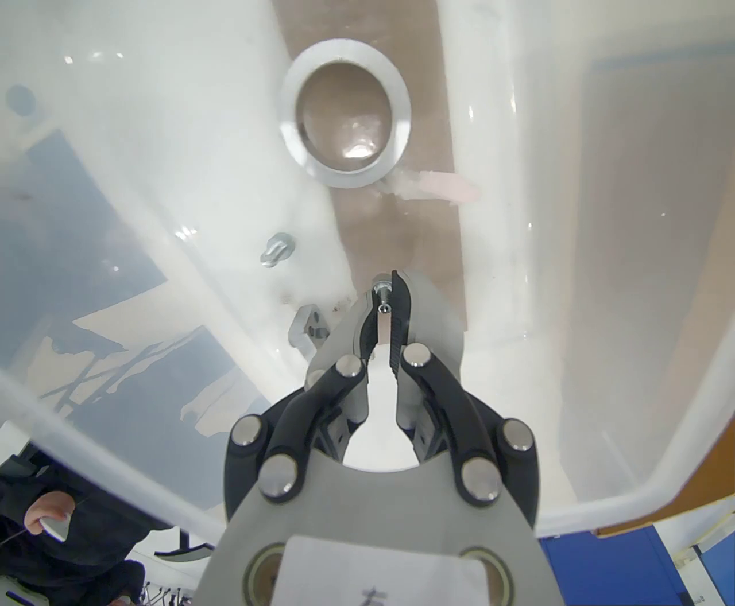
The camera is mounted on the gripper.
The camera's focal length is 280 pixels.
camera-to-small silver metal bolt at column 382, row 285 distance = 124 millimeters.
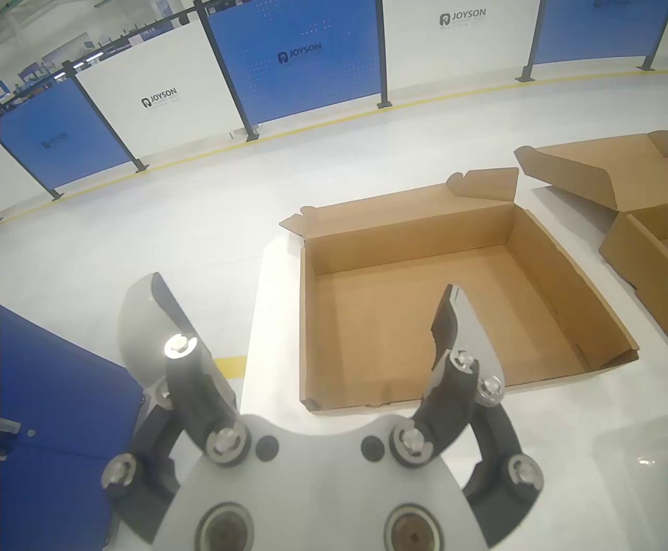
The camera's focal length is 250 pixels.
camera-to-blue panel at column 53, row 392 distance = 696 millimeters.
